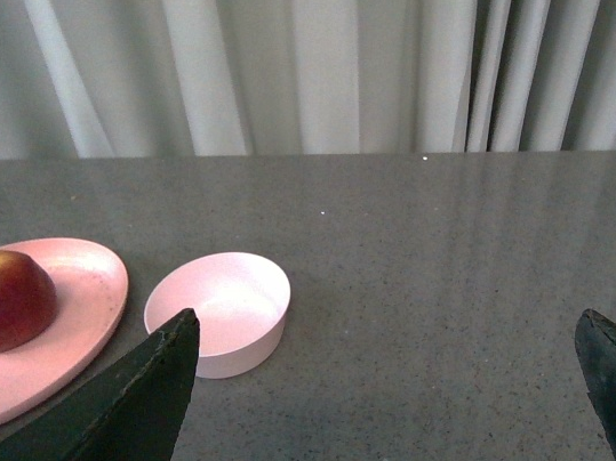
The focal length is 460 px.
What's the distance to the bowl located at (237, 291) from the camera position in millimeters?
~449 millimetres
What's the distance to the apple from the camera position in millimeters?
~380 millimetres
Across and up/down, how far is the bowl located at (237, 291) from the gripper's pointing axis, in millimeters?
121 millimetres to the left; 217 millimetres down
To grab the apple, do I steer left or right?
left
